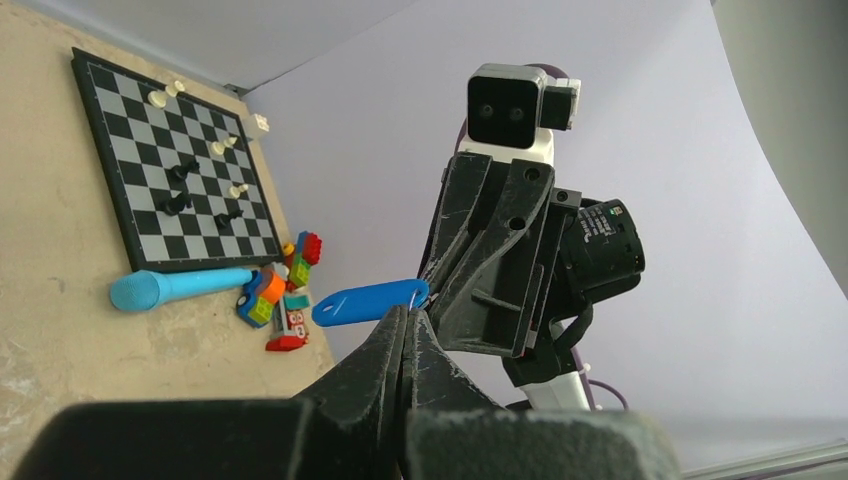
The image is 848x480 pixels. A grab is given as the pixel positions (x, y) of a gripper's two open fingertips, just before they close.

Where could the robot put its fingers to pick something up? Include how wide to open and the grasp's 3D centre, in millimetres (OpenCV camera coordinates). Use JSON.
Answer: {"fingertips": [[169, 268], [186, 303]], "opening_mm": 52, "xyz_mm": [-340, 57, 573]}

